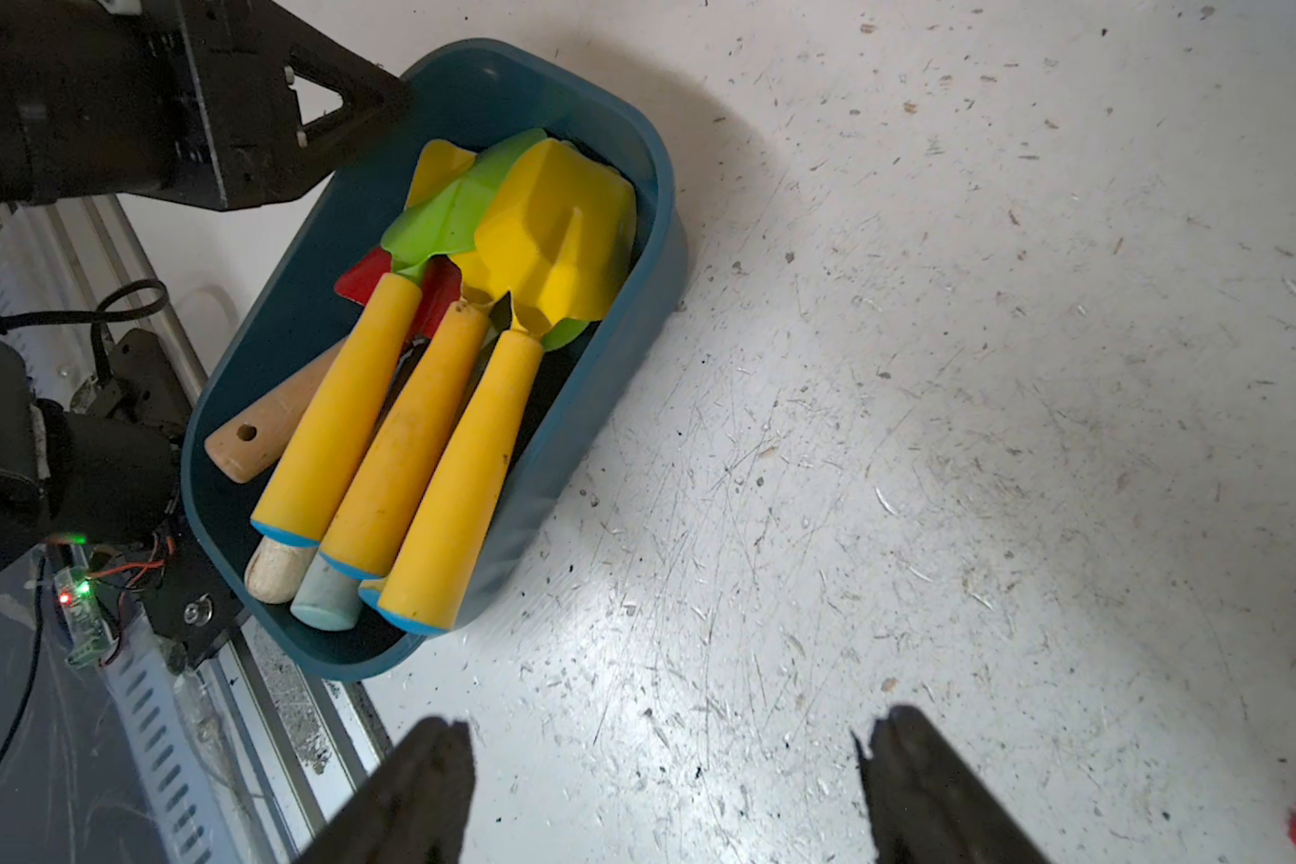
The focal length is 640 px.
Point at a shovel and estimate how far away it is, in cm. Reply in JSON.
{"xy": [491, 413], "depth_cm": 24.2}
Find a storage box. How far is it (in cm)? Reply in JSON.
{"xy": [616, 126], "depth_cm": 26.0}
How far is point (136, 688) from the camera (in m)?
0.351
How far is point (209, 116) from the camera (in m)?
0.221
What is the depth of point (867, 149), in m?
0.280
